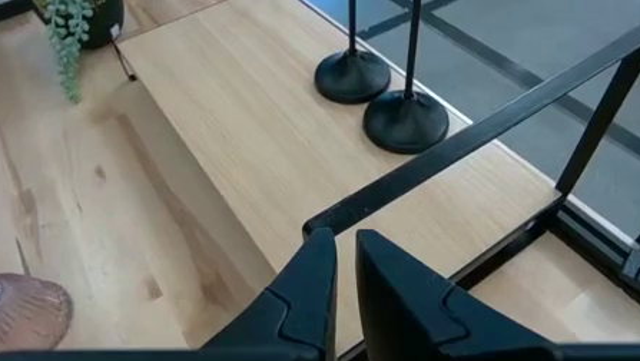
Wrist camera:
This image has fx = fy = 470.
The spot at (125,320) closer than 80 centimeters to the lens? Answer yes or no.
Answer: yes
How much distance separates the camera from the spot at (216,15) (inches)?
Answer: 20.1
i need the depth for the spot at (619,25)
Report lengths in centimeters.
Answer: 193.2
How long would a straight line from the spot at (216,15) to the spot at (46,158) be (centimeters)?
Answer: 23.1
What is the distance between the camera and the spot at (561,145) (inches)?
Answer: 60.2
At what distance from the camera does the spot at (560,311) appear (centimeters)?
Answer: 31.9
